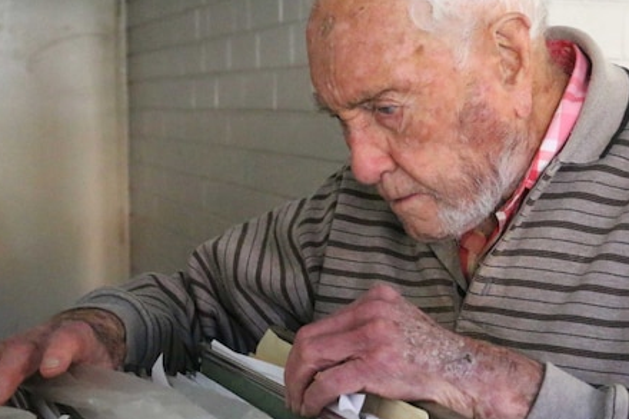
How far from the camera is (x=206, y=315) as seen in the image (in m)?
1.70

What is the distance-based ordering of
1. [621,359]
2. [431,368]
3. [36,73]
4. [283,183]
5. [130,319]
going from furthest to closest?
[36,73] → [283,183] → [130,319] → [621,359] → [431,368]

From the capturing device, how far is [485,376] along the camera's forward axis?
3.35ft

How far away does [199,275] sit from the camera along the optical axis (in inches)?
67.4

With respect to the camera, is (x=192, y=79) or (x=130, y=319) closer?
(x=130, y=319)

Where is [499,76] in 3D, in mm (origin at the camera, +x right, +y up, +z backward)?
(211, 151, -1346)

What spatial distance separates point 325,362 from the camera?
3.37ft

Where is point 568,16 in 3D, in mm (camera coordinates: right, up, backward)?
(450, 342, -2103)

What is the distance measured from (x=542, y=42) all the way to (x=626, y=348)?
405 mm

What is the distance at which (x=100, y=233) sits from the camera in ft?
14.8

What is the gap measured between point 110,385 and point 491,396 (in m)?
0.36

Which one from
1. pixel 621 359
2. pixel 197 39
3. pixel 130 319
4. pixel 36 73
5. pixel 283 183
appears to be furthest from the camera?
pixel 36 73

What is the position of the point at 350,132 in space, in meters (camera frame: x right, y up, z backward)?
(0.04, 0.09, -1.36)

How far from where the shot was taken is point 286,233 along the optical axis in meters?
1.68

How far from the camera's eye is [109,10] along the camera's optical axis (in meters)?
4.43

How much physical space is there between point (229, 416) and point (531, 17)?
0.63 meters

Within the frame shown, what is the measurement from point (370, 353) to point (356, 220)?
0.55 metres

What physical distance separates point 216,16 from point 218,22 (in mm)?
23

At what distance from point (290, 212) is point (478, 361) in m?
0.71

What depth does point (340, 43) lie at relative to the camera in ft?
4.25

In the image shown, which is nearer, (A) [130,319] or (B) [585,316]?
(B) [585,316]

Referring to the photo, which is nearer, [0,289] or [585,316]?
[585,316]

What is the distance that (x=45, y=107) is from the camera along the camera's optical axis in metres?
4.41
